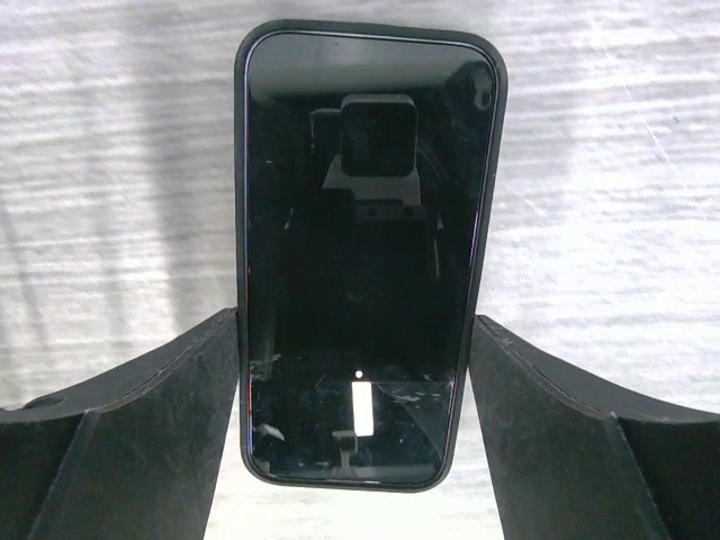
Q1. In this image, is pixel (47, 160) over 200 millimetres away from the camera? Yes or no?
A1. No

Q2. In this image, is pixel (654, 108) over 200 millimetres away from the camera? Yes or no?
A2. No

Q3. In this image, is pixel (23, 127) over 100 millimetres away from the camera? Yes or no?
A3. Yes

